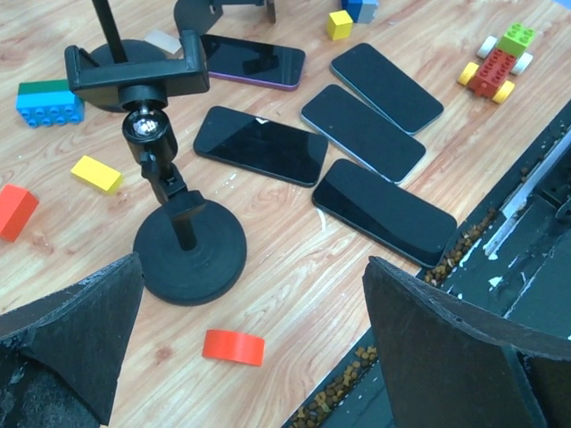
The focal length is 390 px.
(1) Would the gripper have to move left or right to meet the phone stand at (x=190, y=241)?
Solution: That's left.
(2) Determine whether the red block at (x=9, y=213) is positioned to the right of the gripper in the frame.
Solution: no
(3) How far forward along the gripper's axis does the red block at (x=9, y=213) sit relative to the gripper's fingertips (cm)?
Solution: Close to 16 centimeters.
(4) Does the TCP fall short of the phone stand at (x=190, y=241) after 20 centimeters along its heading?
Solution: no
